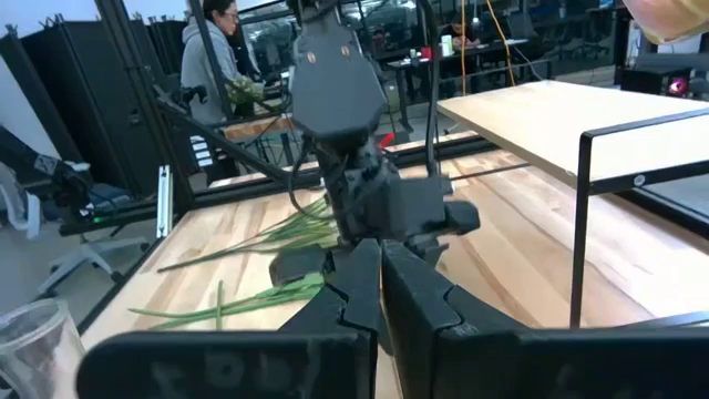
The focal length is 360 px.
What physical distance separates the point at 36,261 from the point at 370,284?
3364 millimetres

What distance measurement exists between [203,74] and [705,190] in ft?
6.54

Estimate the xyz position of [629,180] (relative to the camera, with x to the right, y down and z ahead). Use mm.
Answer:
(190, -11, 244)

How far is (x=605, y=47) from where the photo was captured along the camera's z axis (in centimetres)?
394.0

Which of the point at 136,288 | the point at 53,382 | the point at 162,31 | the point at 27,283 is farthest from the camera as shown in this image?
the point at 162,31

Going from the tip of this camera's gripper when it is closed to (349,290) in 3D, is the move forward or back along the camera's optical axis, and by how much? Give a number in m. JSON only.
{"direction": "back", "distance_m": 0.037}

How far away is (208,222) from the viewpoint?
0.69m

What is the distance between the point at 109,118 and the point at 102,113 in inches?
2.24

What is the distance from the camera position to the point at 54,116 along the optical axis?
317.7 centimetres

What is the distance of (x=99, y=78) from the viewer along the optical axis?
297.7cm

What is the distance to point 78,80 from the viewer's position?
2.93 meters

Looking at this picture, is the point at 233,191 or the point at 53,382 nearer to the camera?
the point at 53,382

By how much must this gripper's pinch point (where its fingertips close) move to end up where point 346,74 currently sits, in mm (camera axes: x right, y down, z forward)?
(-15, -102, 138)

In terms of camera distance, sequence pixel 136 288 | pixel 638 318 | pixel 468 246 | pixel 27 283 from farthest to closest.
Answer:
pixel 27 283
pixel 136 288
pixel 468 246
pixel 638 318

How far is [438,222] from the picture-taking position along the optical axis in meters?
0.29

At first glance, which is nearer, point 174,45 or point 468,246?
point 468,246

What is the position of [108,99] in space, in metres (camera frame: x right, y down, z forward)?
(-2.078, -0.822, 3.024)

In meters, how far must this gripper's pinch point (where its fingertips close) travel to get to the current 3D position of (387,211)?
0.17

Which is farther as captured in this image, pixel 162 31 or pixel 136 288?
pixel 162 31

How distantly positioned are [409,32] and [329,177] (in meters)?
4.35

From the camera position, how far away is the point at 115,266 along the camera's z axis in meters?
2.26

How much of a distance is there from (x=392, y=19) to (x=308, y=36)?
4.40 meters

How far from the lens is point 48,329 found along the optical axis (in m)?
0.22

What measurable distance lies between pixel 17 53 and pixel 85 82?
30.47 inches

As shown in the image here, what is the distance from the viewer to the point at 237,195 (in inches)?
30.10

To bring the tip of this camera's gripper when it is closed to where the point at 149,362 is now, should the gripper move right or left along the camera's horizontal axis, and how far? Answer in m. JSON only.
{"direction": "left", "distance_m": 0.030}

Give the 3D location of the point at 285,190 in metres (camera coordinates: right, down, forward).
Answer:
(-0.142, -0.013, 0.761)
